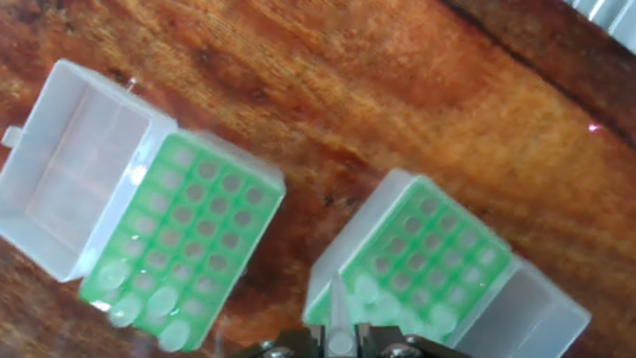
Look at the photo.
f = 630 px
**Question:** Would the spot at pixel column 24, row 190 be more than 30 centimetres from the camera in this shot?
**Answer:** Yes

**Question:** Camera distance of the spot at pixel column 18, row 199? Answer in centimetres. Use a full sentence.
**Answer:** The spot at pixel column 18, row 199 has a depth from the camera of 47.4 centimetres.

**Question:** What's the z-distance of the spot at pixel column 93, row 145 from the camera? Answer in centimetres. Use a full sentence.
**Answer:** The camera is separated from the spot at pixel column 93, row 145 by 48.3 centimetres.

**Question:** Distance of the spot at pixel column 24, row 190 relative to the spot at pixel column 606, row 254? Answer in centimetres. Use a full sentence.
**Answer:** The 3D distance between the spot at pixel column 606, row 254 and the spot at pixel column 24, row 190 comes to 48.5 centimetres.

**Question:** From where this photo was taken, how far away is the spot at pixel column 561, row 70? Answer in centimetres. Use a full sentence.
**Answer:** In camera coordinates, the spot at pixel column 561, row 70 has a depth of 54.0 centimetres.

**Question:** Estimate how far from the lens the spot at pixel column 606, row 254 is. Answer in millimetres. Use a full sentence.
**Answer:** The z-distance from the camera to the spot at pixel column 606, row 254 is 558 millimetres.

